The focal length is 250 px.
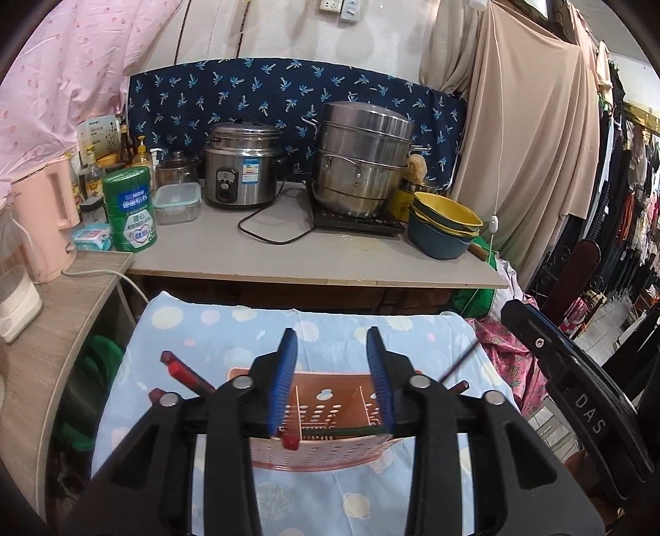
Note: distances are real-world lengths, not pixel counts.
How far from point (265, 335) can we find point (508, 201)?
1217 mm

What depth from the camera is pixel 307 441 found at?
159 millimetres

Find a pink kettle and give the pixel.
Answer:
(45, 215)

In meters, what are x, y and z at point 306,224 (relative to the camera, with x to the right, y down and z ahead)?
(-0.071, -0.127, 0.736)

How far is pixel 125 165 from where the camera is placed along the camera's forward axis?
1.993 feet

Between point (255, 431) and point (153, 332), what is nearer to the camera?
point (255, 431)

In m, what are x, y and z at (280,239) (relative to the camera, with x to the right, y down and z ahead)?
(-0.127, -0.071, 0.638)

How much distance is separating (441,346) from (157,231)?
2.443 feet

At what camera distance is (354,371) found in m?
0.380

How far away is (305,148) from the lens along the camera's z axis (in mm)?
931

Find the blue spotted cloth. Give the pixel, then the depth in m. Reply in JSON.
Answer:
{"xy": [231, 330], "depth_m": 0.394}

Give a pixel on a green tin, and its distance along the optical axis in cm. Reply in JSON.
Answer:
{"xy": [130, 208], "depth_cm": 41.6}

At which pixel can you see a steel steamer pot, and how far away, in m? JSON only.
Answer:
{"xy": [363, 164], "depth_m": 0.617}

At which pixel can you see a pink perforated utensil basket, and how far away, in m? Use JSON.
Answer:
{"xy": [325, 412], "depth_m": 0.249}

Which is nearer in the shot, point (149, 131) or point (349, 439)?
point (349, 439)

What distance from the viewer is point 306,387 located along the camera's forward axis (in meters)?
0.223

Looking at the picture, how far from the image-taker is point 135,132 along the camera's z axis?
0.708 metres

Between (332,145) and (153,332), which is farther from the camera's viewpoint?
(332,145)

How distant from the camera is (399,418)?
6.6 cm

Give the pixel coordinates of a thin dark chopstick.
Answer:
(459, 363)

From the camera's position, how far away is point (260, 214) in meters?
0.740

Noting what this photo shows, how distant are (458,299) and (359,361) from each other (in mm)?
648

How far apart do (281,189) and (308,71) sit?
0.483 m
